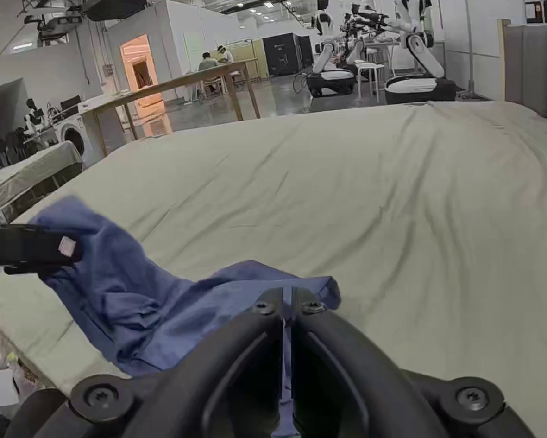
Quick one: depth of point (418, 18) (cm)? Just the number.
155.7
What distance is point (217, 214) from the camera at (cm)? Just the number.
49.7
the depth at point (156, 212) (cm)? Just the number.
54.8
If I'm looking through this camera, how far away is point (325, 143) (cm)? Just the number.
69.8
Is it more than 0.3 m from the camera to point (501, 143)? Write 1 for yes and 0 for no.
1
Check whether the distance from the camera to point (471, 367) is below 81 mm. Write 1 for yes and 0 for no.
0
